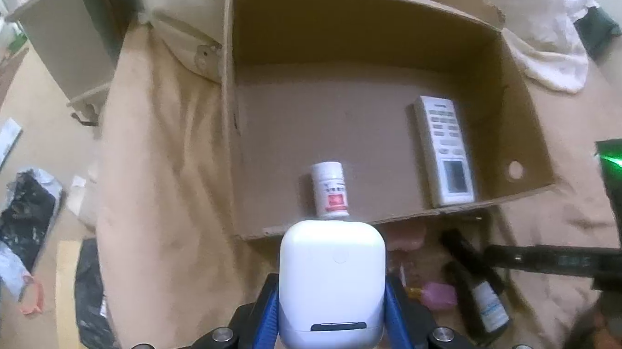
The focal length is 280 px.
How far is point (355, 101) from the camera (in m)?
0.284
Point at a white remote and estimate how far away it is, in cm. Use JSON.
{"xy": [446, 153], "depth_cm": 27.7}
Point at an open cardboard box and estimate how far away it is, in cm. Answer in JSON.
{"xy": [526, 114], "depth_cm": 23.5}
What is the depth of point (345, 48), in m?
0.261
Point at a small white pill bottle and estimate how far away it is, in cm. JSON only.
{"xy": [330, 190], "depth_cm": 23.5}
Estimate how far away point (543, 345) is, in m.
0.234
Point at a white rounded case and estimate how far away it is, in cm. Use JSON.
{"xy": [332, 288], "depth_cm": 10.1}
